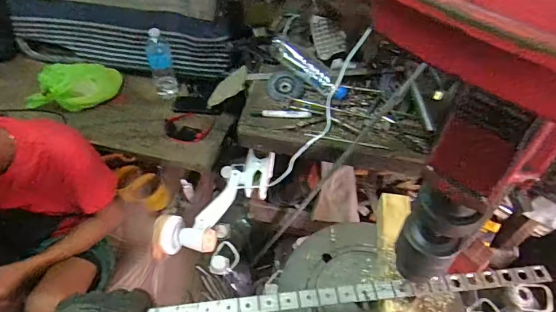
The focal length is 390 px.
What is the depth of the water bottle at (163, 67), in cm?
134.4
